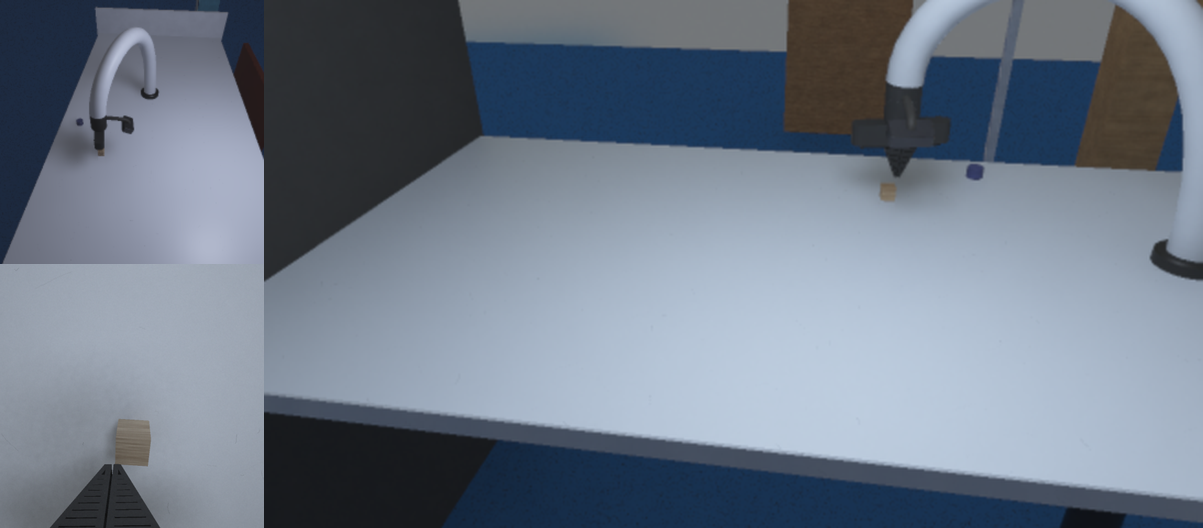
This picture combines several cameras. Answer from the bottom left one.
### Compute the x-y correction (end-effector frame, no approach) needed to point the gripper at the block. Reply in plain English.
The alignment correction needed for the block in the tool frame is 1.3cm right and 0.8cm up.

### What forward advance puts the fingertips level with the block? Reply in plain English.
Along where the gripper points, the separation between its tips and the block is 1.7cm.

